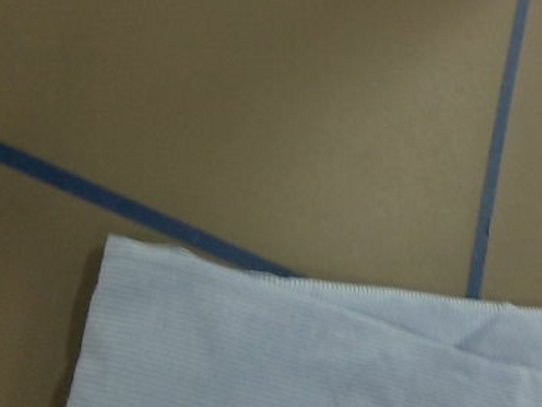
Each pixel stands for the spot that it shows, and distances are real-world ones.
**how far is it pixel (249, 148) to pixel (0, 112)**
12.7 cm.

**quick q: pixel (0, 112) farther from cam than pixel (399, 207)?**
No.

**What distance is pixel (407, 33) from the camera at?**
45.2 cm.

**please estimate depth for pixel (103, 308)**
32.7 cm.

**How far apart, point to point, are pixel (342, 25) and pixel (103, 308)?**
23.1 cm.

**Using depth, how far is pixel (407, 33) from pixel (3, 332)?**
30.3 cm.

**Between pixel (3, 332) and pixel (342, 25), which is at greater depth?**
Pixel (342, 25).

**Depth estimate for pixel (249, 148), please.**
38.4 cm.

